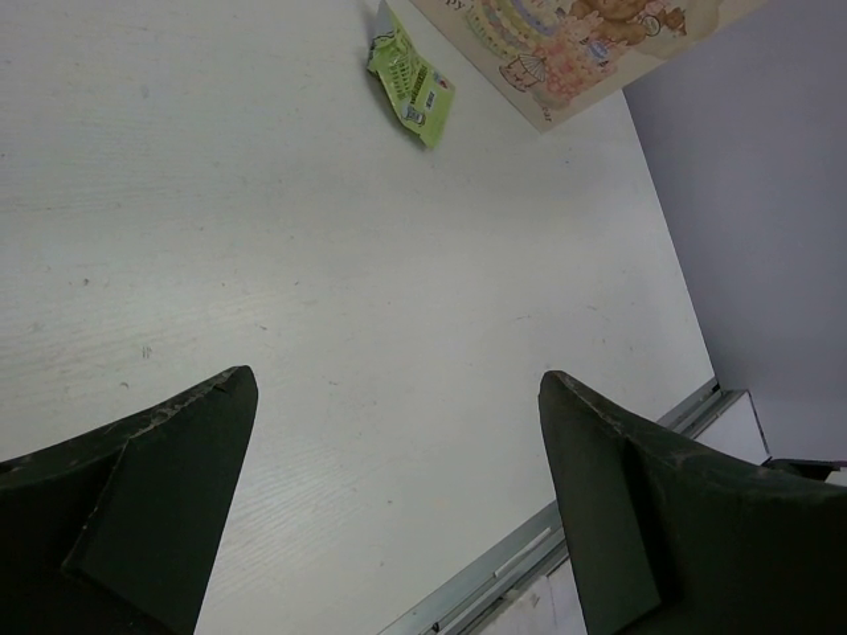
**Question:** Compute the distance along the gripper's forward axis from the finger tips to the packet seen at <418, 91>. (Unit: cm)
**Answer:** 34.3

